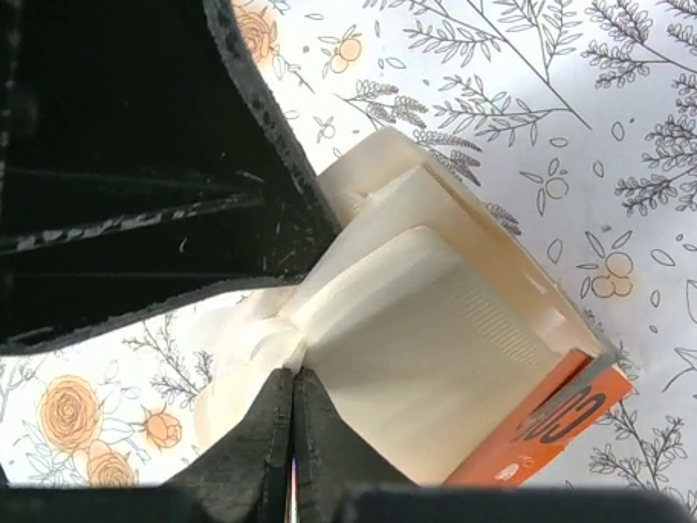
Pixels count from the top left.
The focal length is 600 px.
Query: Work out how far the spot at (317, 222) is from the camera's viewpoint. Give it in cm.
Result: About 12.3 centimeters
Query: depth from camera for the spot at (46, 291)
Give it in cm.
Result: About 9.5 centimeters
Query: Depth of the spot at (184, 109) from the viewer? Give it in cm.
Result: About 8.9 centimeters
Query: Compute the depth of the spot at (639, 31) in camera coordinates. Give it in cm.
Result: About 23.9 centimeters
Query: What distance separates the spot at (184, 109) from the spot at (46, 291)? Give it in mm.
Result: About 38 millimeters
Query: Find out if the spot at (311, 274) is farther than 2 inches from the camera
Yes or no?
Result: Yes
